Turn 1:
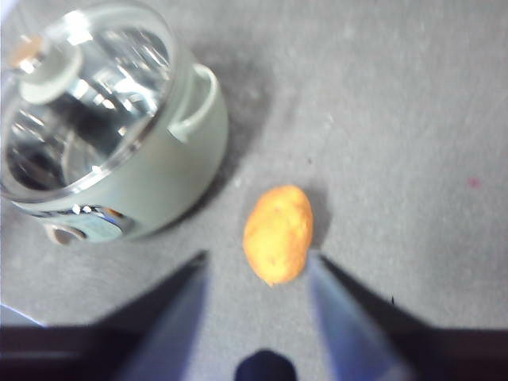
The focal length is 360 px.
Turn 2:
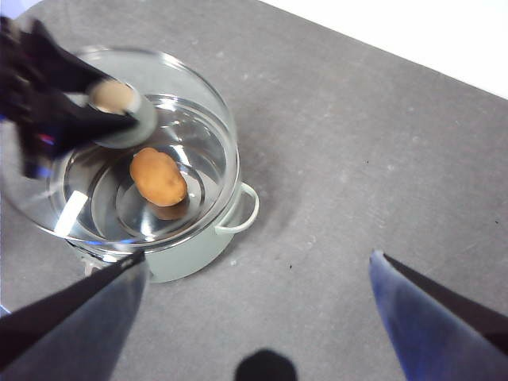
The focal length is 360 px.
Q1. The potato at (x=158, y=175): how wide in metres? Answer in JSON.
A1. {"value_m": 0.059}

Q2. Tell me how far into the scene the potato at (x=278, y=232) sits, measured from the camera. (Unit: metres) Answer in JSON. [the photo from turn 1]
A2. {"value_m": 0.320}

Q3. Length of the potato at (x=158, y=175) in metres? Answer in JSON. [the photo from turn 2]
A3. {"value_m": 0.088}

